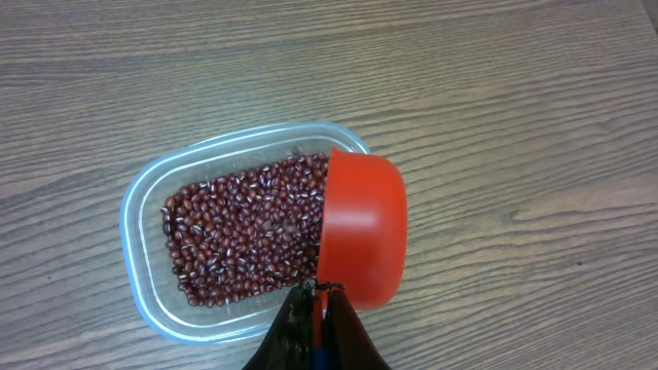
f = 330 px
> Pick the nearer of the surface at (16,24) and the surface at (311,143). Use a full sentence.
Comparing the surface at (16,24) and the surface at (311,143), the smaller distance from the camera belongs to the surface at (311,143).
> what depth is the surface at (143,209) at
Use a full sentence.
From the viewpoint of this photo, the surface at (143,209) is 20.0 cm away.
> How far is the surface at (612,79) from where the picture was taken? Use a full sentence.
The surface at (612,79) has a depth from the camera of 35.4 cm.
